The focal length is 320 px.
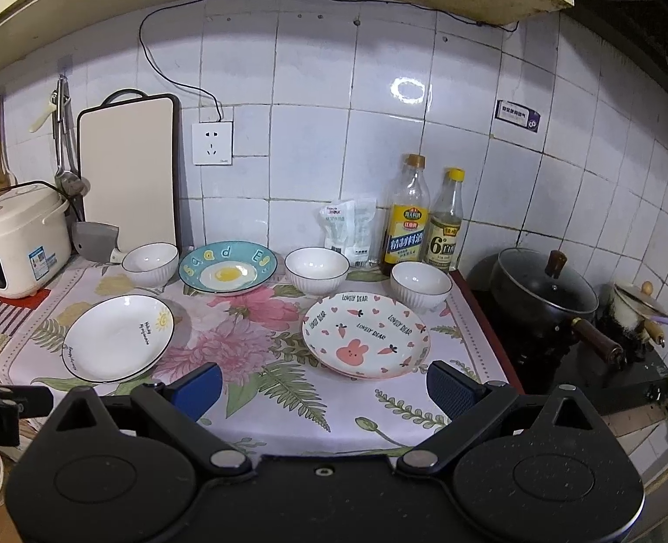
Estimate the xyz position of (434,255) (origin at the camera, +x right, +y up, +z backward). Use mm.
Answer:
(217, 35, -678)

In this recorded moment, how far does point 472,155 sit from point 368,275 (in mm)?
348

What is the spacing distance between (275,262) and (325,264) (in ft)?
0.322

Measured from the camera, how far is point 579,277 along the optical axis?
0.564m

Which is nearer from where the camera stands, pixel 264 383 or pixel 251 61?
pixel 264 383

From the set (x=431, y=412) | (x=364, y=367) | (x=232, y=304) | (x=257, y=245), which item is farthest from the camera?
(x=257, y=245)

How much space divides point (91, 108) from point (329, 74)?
531mm

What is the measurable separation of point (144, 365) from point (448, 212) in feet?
2.053

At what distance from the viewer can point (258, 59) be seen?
0.518 meters

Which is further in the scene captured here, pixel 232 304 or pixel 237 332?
pixel 232 304

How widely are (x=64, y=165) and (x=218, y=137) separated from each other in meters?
0.412

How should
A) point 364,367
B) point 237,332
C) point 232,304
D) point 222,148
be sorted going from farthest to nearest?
point 222,148 > point 232,304 > point 237,332 > point 364,367

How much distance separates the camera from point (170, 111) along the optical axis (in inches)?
21.25

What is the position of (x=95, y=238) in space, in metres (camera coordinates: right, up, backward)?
(-0.565, 0.087, -0.622)

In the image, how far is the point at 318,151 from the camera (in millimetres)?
622

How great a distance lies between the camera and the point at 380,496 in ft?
0.152

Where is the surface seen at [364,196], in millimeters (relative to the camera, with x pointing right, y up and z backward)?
(65, 158, -673)

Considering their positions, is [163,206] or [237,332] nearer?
[237,332]

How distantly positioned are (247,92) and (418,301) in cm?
51.1

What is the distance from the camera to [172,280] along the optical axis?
0.605 m

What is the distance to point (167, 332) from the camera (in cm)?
45.5

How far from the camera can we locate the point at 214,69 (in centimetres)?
52.2

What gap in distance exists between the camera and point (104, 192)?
59.4cm
